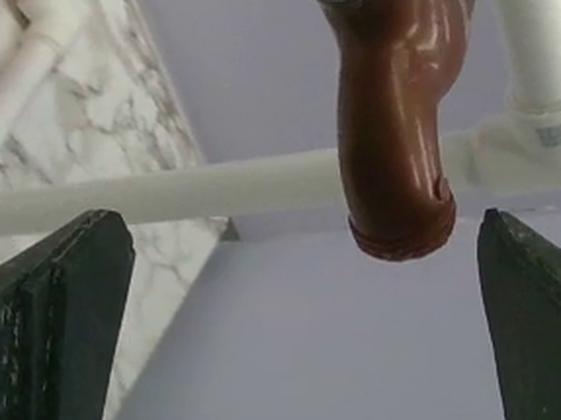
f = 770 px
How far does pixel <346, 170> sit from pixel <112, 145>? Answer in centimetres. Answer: 53.7 cm
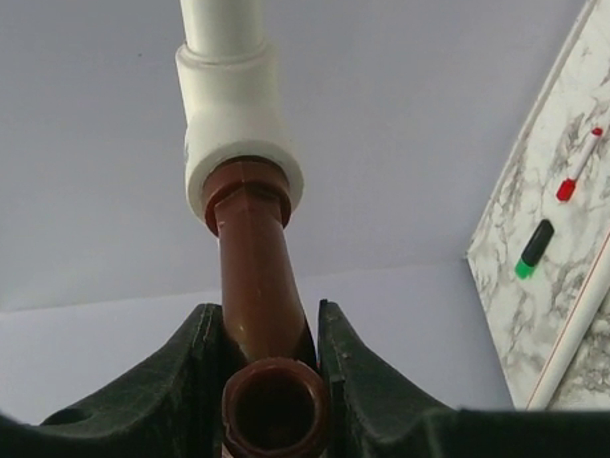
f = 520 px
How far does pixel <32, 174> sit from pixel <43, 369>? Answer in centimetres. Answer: 43.0 cm
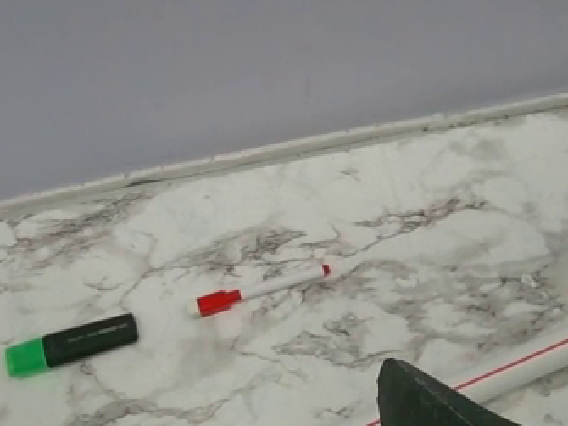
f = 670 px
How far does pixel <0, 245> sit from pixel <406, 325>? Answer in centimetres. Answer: 34.9 cm
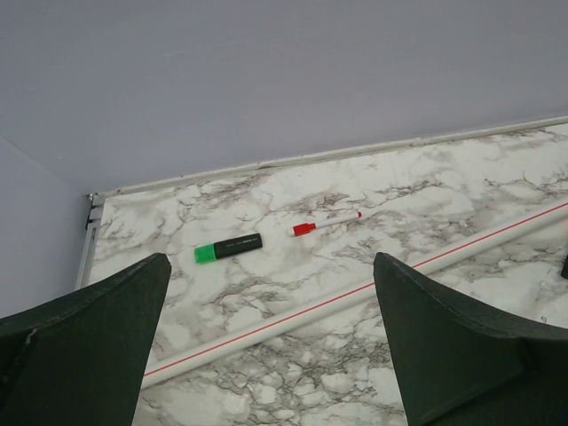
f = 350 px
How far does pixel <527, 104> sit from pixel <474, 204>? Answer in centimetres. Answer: 18.3 cm
